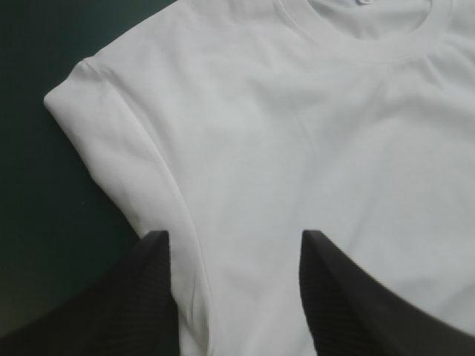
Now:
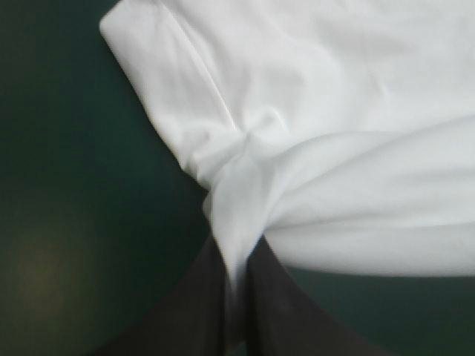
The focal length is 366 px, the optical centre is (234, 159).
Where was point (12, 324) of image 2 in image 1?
out of view
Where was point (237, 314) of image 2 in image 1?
on the gripper
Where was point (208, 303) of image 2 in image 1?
on the gripper
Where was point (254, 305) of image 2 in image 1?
on the gripper
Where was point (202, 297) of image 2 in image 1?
on the gripper
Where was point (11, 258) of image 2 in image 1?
out of view
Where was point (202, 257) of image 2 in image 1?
on the gripper
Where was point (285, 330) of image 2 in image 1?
on the gripper
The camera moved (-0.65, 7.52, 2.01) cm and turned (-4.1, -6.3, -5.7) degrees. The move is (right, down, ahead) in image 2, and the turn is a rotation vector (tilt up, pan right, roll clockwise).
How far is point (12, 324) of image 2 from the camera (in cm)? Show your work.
In image 1: out of view, so can't triangulate
Estimated depth ≈ 21.8 cm
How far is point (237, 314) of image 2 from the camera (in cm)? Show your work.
In image 1: it moves with the camera, so can't triangulate
Estimated depth ≈ 10.1 cm
